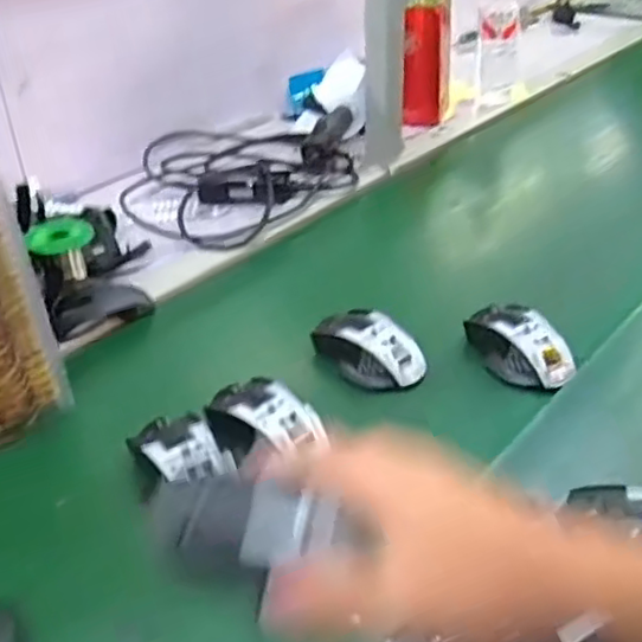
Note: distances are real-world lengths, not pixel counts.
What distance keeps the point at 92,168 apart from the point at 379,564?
0.897 meters

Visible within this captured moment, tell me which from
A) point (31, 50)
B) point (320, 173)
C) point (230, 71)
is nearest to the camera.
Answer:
point (31, 50)

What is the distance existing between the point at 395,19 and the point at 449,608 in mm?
876

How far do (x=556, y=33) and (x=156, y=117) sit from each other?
1182 millimetres

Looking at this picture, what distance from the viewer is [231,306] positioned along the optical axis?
119.7 cm

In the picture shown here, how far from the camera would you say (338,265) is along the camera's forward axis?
1288 millimetres

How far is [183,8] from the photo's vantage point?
1125mm

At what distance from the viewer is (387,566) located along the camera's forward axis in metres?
0.326

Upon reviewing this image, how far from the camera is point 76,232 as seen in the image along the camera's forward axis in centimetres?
82.9

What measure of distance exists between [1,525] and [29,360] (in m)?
0.135

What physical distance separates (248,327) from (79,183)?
0.332m

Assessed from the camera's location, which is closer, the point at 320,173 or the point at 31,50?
the point at 31,50

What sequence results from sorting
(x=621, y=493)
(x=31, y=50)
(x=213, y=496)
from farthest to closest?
(x=31, y=50)
(x=621, y=493)
(x=213, y=496)

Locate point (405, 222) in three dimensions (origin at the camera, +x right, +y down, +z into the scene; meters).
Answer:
(0.146, -0.170, 1.337)

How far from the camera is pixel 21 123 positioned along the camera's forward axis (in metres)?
0.980

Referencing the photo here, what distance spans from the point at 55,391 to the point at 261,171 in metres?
0.445

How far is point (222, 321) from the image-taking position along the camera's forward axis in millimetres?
1191

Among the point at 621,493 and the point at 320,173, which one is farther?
the point at 320,173

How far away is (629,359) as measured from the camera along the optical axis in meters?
0.724

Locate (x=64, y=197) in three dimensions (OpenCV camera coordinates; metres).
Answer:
(-0.350, -0.169, 1.066)

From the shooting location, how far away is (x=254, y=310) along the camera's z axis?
1.229 metres

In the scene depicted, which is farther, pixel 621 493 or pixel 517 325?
pixel 517 325

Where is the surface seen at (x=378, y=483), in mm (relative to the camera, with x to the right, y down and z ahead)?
(25, 71, 339)
